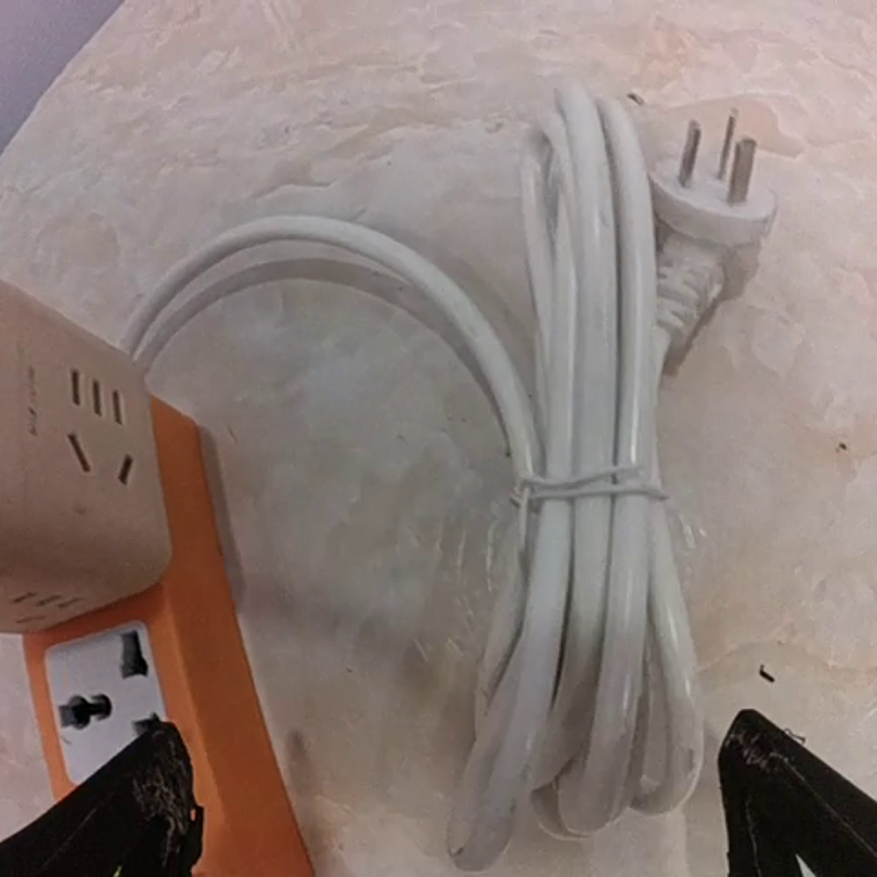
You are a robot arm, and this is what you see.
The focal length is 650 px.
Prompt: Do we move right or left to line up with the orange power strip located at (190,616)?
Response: For the orange power strip located at (190,616), it's left.

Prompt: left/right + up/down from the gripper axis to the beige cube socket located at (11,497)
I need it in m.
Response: To line the gripper up with the beige cube socket located at (11,497) in its own frame, it should move 0.070 m to the left and 0.041 m up.

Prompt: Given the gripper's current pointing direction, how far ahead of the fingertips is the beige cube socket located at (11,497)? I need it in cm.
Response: That'd be 1.1 cm.

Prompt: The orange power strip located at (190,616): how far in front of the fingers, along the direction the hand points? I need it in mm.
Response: The orange power strip located at (190,616): 42 mm.

